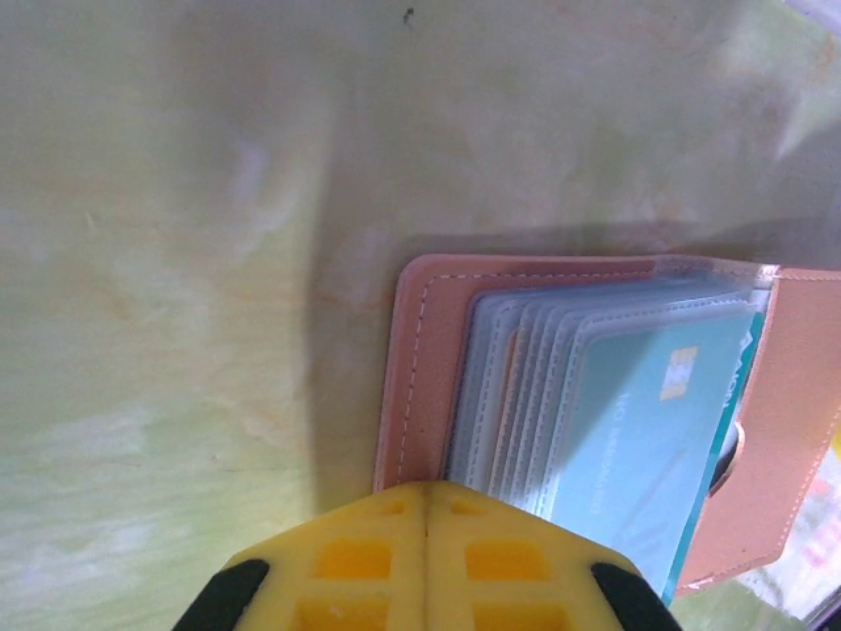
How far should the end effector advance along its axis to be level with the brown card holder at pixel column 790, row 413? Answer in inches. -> Roughly 1.8 inches ahead of the tips.
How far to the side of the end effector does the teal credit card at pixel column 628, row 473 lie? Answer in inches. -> 1.5 inches right, roughly.
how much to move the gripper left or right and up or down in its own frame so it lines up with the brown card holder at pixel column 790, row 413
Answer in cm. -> The sideways and vertical offset from the gripper's axis to the brown card holder at pixel column 790, row 413 is 10.3 centimeters right and 2.3 centimeters down.
